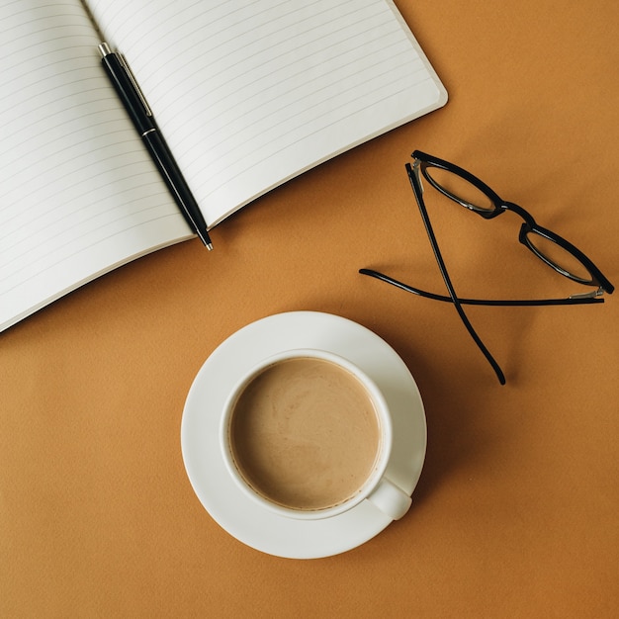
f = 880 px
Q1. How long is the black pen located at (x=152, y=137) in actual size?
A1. 0.141 meters

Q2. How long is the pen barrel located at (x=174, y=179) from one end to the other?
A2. 0.075 meters

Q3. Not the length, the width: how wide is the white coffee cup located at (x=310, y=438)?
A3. 0.096 meters

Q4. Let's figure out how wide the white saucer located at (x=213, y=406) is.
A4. 0.150 meters

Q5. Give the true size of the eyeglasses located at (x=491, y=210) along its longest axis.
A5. 0.139 meters

